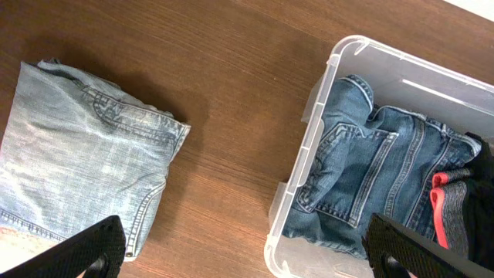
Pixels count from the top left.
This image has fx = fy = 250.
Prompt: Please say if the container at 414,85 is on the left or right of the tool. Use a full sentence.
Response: Relative to the end effector, the container at 414,85 falls on the right.

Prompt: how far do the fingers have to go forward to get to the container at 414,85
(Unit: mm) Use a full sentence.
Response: In the pointing direction, the distance still to close between the jaws and the container at 414,85 is 248mm.

